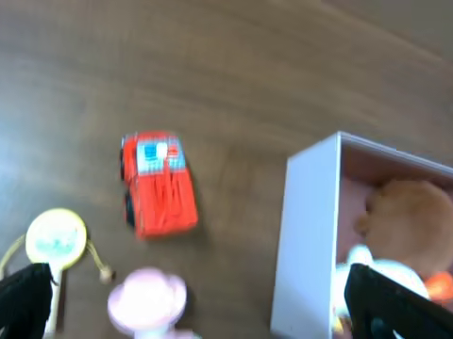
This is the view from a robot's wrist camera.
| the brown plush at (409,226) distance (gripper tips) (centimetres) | 30.1 |
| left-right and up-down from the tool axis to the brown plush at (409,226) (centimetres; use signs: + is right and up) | 21.1, -11.4 |
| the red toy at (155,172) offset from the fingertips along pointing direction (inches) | 6.1 |
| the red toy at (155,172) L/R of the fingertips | left |
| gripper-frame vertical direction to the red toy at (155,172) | down |
